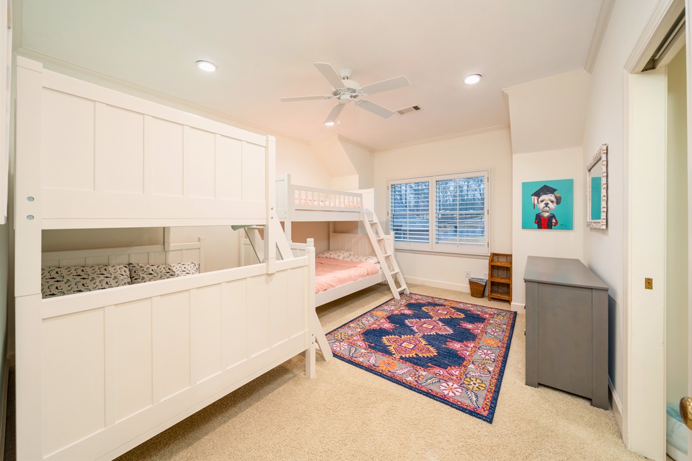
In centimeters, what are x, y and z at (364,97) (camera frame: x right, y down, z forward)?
(18, -136, 276)

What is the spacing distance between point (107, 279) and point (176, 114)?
5.63 ft

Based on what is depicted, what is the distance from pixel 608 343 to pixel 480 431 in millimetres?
1056

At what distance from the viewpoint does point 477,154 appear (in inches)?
172

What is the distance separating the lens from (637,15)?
55.3 inches

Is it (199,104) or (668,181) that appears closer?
(668,181)

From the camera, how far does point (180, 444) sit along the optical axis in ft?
4.87

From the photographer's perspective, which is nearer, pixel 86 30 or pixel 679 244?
pixel 679 244

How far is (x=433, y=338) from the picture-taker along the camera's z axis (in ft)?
9.18

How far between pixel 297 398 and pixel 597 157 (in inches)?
116

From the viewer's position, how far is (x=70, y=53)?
2.32 m

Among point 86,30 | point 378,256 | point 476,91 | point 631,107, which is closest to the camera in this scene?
point 631,107

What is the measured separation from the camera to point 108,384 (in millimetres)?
1147

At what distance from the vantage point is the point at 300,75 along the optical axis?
2.69 meters

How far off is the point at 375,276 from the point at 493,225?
6.71ft

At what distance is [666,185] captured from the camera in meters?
1.40

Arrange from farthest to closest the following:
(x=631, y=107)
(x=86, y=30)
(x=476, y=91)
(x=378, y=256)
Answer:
1. (x=378, y=256)
2. (x=476, y=91)
3. (x=86, y=30)
4. (x=631, y=107)

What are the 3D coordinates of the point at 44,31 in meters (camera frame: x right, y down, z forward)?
(-2.28, -1.50, 2.05)

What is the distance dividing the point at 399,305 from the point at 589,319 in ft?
7.48

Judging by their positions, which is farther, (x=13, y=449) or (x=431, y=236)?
(x=431, y=236)

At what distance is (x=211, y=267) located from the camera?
3555mm

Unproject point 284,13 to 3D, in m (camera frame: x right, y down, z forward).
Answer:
(-0.44, -1.53, 1.91)

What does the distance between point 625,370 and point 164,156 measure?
2.72 m
